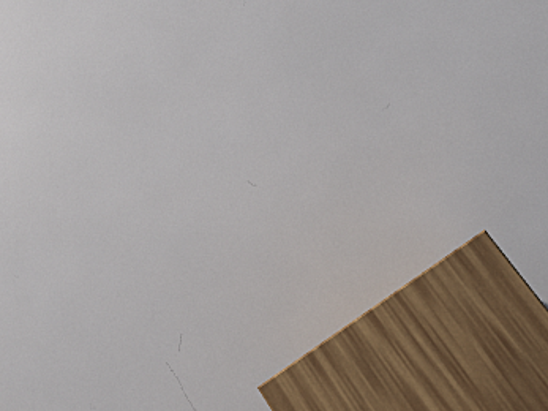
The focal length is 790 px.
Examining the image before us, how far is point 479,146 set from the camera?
0.782 ft

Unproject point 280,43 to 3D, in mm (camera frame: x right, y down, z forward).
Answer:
(2, -53, 258)

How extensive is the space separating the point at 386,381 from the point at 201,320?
87 mm

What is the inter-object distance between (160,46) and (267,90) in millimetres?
42

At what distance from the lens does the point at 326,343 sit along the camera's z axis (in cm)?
17.4

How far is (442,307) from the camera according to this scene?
6.72 inches

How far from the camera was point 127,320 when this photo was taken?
0.248 m

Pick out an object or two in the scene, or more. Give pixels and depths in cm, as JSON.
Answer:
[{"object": "block", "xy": [439, 399], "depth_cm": 16.7}]

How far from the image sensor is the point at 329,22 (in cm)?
25.7

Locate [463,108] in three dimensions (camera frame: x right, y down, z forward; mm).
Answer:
(58, -30, 242)

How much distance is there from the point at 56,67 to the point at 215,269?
9.3cm

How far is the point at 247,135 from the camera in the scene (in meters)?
0.254

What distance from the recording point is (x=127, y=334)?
247 millimetres

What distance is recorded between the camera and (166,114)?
0.856 feet
